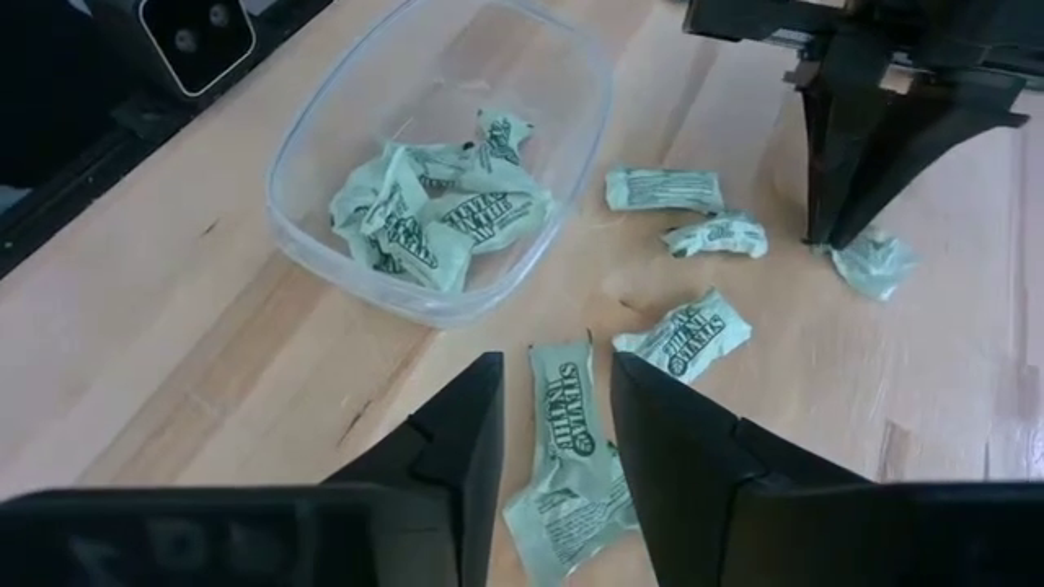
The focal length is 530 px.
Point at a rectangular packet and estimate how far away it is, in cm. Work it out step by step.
Pixel: (702, 328)
Edges: (671, 312), (700, 372)
Apparent size = √((700 − 671)² + (372 − 312)²) = 67 px
Physical size ≈ 2.6 cm
Depth = focal length × physical size ÷ apparent size = 530 × 2.6 ÷ 67 = 20.6 cm
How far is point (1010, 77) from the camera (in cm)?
19.1
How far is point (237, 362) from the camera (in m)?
0.186
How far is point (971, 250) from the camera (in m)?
0.268
